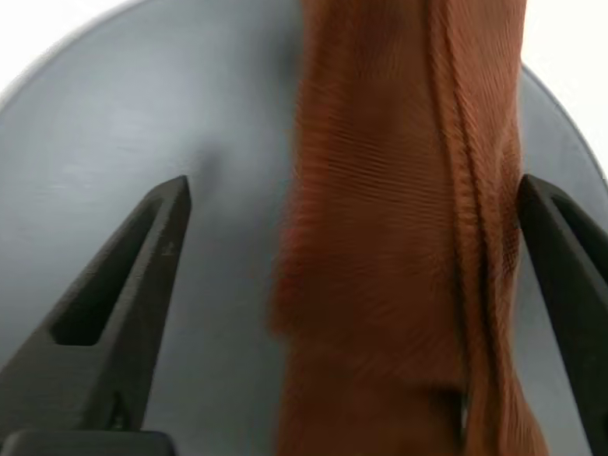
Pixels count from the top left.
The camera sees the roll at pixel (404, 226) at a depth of 14 centimetres.
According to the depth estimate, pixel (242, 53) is 19 centimetres from the camera.
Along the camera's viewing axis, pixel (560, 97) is 22 centimetres out.
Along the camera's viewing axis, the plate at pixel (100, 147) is 18 centimetres out.
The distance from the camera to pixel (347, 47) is 14 centimetres.
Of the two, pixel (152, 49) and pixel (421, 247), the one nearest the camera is pixel (421, 247).
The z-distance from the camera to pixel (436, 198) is 13 centimetres.
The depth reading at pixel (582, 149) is 20 centimetres.
